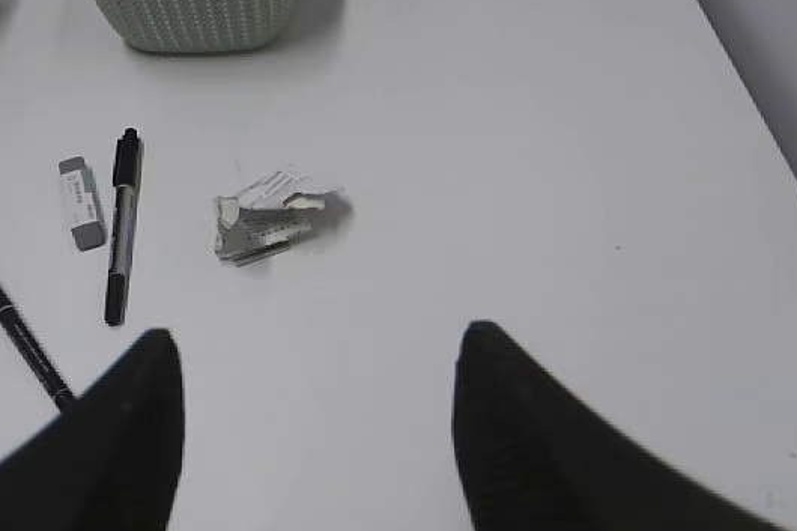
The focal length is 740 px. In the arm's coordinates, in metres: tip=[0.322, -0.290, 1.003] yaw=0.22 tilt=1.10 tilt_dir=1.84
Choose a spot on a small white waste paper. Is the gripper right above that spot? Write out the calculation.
Small white waste paper: pixel (259, 221)
Going straight down, the gripper lands: below the picture
Offset right in the picture ≈ -0.046 m
Offset up in the picture ≈ 0.200 m
Picture right, in the arm's axes = (cos(yaw), sin(yaw)) = (cos(0.22), sin(0.22)) = (0.976, 0.218)
Picture up, in the arm's axes = (-sin(yaw), cos(yaw)) = (-0.218, 0.976)
Move = offset right × picture right + offset up × picture up = -0.046 × (0.976, 0.218) + 0.200 × (-0.218, 0.976) = (-0.088, 0.185) m
Target = tip + move = (0.322, -0.290) + (-0.088, 0.185) = (0.234, -0.105) m
Length of the move = √((-0.088)² + 0.185²) = 0.205 m
Lined up (within 0.02 m)? 0.205 ≥ 0.02, so no
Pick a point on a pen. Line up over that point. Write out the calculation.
Pen: pixel (130, 143)
Going straight down, the gripper lands: below the picture
Offset right in the picture ≈ -0.130 m
Offset up in the picture ≈ 0.271 m
Picture right, in the arm's axes = (cos(yaw), sin(yaw)) = (cos(0.22), sin(0.22)) = (0.976, 0.218)
Picture up, in the arm's axes = (-sin(yaw), cos(yaw)) = (-0.218, 0.976)
Move = offset right × picture right + offset up × picture up = -0.130 × (0.976, 0.218) + 0.271 × (-0.218, 0.976) = (-0.186, 0.236) m
Target = tip + move = (0.322, -0.290) + (-0.186, 0.236) = (0.136, -0.054) m
Length of the move = √((-0.186)² + 0.236²) = 0.300 m
Lined up already (within 0.02 m)? 0.300 ≥ 0.02, so no
